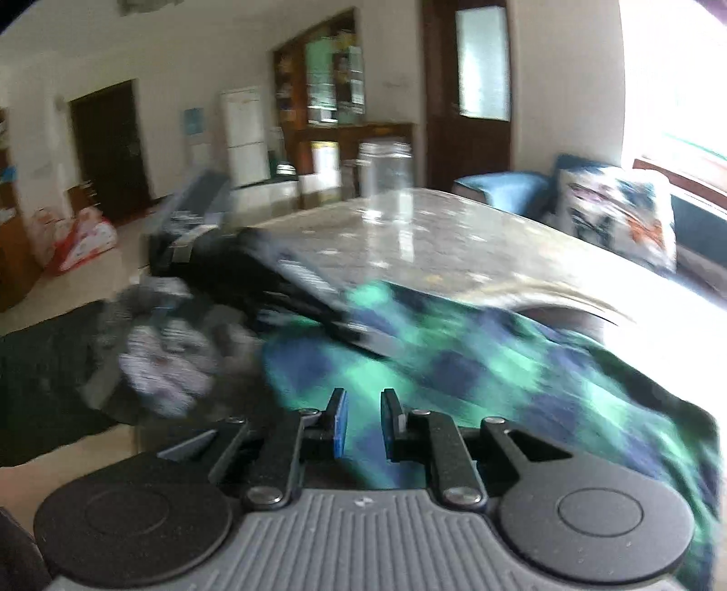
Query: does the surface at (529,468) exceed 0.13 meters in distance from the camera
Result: nope
